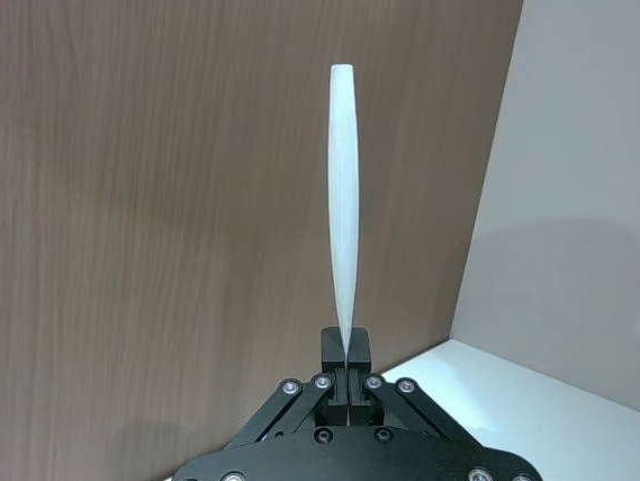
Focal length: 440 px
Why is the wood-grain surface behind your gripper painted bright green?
The wood-grain surface isn't green; it's brown.
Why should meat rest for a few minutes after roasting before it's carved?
Resting lets the juices settle back into the meat, so less runs out when it's cut.
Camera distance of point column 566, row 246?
From the viewpoint of this photo, point column 566, row 246 is 28.3 inches away.
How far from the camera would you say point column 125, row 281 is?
Looking through the camera, point column 125, row 281 is about 13.3 inches away.
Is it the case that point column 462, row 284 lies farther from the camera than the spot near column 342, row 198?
yes
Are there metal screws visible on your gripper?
Yes, there are several.
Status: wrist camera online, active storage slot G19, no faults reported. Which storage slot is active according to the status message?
The active storage slot is G19.
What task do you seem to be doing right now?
I seem to be holding a slender white object upright between my gripper's jaws.
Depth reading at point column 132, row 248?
Point column 132, row 248 lies at roughly 13.2 inches from the camera.
